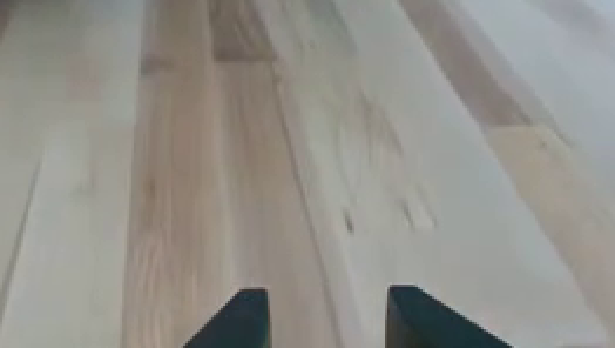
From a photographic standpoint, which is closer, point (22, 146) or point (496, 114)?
point (22, 146)

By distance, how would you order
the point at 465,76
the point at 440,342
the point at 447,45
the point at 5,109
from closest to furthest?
the point at 440,342 < the point at 5,109 < the point at 465,76 < the point at 447,45

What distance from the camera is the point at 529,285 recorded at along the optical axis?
0.305 meters

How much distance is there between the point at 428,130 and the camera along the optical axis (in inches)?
15.72

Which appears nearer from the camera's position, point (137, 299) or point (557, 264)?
point (137, 299)

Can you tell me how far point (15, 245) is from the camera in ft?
1.010

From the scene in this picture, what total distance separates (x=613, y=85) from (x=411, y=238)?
195mm

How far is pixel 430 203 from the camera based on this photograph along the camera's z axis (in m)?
0.346

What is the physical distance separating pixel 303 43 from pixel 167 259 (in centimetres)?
21.7

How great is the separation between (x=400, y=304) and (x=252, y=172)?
262 mm

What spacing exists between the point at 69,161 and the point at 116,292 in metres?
0.099

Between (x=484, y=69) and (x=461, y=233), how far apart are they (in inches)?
6.31

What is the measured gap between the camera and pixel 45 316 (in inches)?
10.87

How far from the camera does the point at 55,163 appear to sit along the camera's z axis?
0.360 metres

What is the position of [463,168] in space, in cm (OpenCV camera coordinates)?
(7.4, -0.3, 37.1)

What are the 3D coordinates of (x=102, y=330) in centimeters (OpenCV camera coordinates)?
(-7.5, 5.7, 27.2)

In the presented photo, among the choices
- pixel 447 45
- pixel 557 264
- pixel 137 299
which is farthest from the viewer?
pixel 447 45

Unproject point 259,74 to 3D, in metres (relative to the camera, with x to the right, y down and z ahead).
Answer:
(-0.029, -0.058, 0.445)

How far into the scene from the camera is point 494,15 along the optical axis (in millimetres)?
527

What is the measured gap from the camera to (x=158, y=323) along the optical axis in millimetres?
277

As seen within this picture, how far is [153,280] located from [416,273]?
104 mm

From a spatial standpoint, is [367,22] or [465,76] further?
[367,22]

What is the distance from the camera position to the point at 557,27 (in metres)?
0.515
